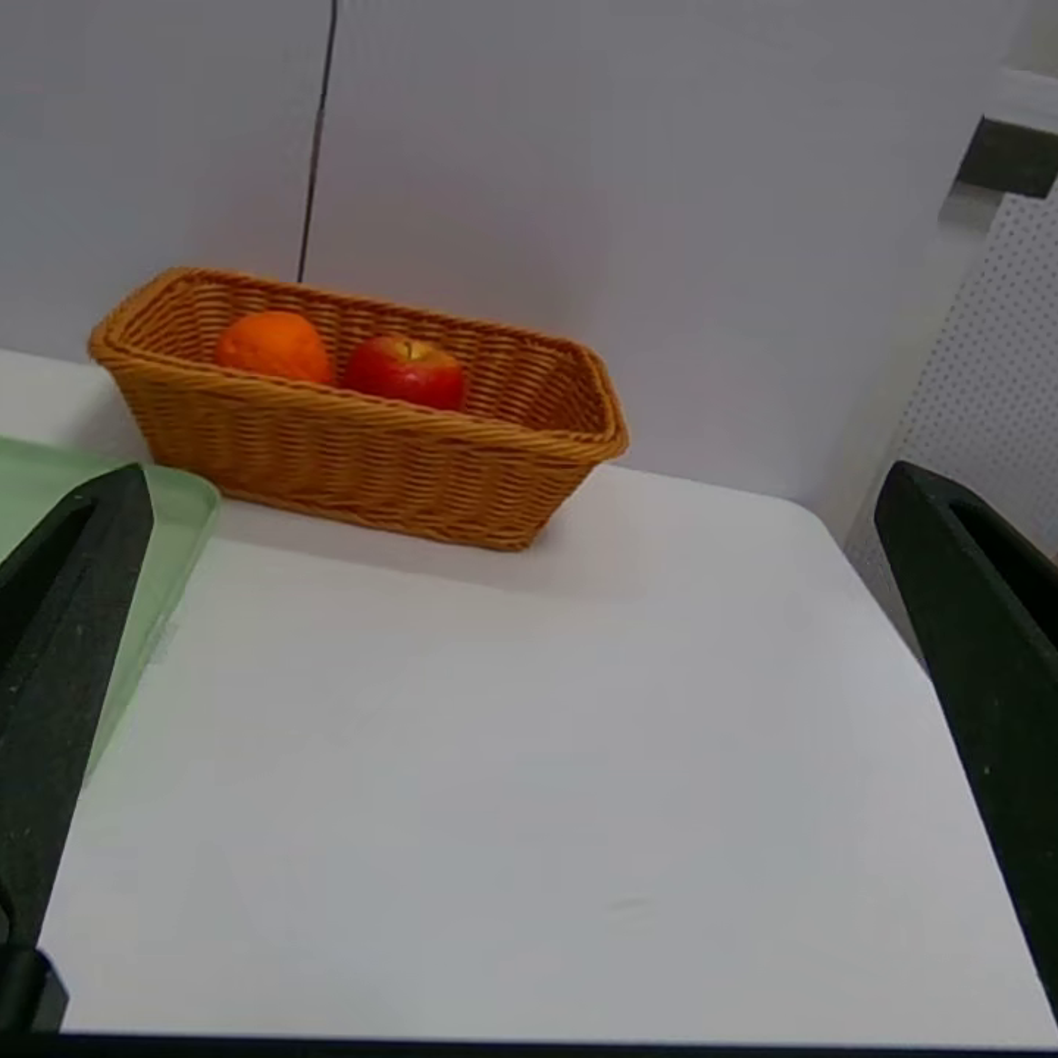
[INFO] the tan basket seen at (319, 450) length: 10 inches
